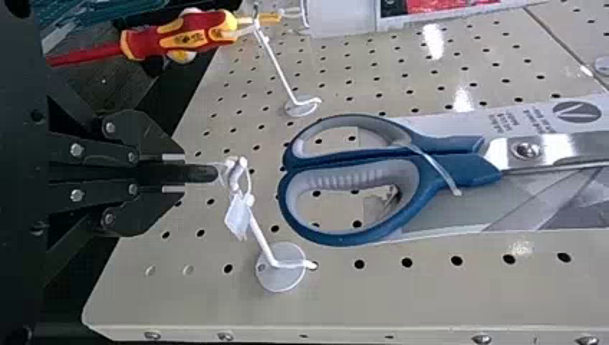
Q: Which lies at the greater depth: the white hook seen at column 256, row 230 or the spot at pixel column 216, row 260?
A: spot at pixel column 216, row 260
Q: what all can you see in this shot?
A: A black gripper, a pegboard with hooks, a pair of scissors on a card, and a red and yellow tool.
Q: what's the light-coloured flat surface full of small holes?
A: It's a pegboard panel.
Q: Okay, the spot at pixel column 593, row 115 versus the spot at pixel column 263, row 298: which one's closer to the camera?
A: spot at pixel column 593, row 115
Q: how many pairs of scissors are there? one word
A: One
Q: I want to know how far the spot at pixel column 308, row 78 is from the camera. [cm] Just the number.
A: 35.0
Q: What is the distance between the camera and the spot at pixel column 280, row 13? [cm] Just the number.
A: 42.4
